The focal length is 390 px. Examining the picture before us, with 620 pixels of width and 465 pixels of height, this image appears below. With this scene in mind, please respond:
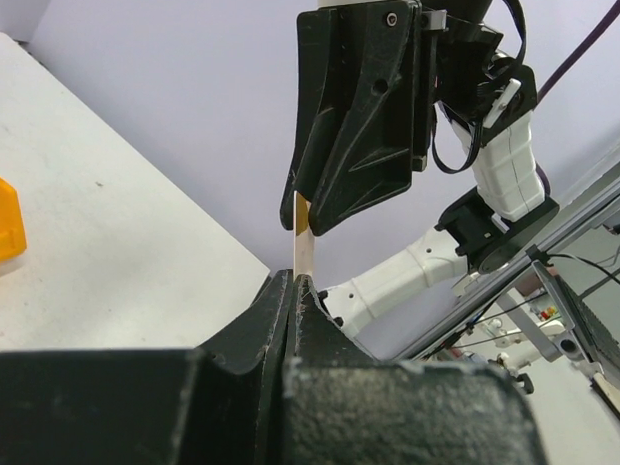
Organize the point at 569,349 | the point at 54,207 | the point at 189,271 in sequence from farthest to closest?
1. the point at 569,349
2. the point at 189,271
3. the point at 54,207

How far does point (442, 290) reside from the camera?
841mm

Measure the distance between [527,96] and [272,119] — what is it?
1.803ft

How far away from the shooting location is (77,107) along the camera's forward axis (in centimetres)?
74.6

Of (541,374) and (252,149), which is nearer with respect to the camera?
(252,149)

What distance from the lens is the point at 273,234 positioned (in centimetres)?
84.7

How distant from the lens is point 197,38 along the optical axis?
30.20 inches

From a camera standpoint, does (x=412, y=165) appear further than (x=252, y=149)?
No

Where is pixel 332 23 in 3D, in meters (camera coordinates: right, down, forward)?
(0.012, -0.112, 0.211)

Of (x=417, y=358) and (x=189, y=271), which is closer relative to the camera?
(x=189, y=271)

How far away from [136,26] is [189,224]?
41.1 centimetres

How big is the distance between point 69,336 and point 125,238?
0.666 feet

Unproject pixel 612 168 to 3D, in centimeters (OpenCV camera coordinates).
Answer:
(58.0, -12.3, 75.2)

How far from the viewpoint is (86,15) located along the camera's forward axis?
30.59 inches

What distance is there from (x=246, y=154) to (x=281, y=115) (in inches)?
4.20

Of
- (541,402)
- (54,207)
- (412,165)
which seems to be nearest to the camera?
(412,165)

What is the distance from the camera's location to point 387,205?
0.81 meters

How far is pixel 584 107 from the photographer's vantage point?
756mm

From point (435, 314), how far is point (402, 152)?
70.0 cm

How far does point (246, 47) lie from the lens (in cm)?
76.3

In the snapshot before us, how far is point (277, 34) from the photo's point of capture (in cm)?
75.2

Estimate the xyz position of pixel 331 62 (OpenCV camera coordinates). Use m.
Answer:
(0.012, -0.093, 0.215)

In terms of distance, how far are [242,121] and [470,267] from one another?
52.0cm
